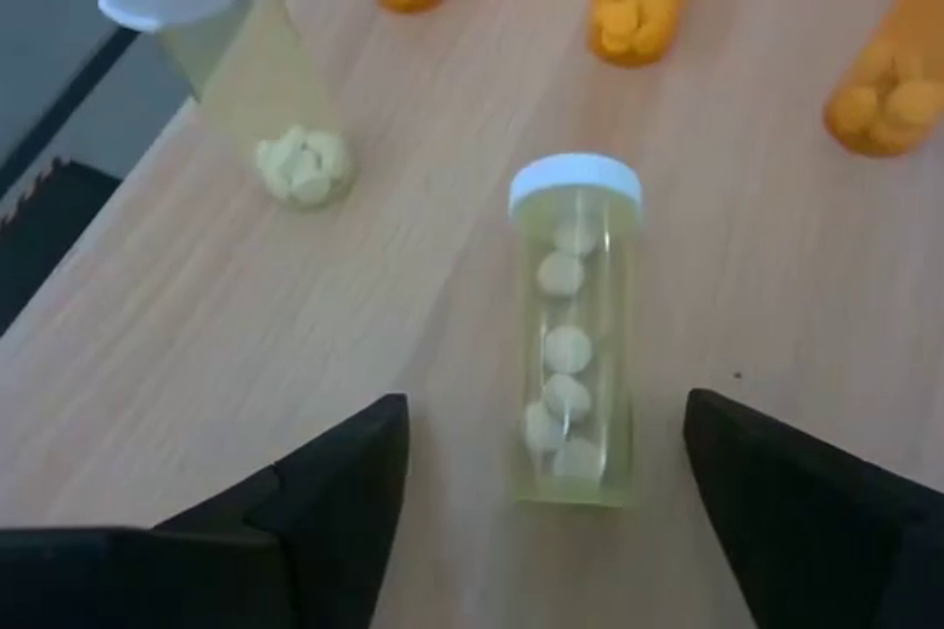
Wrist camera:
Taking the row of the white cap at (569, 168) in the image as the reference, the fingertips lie below it.
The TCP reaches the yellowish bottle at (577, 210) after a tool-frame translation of 1 cm to the right, 4 cm up and 2 cm forward.
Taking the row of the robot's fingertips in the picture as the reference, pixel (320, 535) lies below it.
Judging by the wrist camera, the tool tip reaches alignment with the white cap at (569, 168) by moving up.
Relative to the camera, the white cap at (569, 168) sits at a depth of 11 cm.
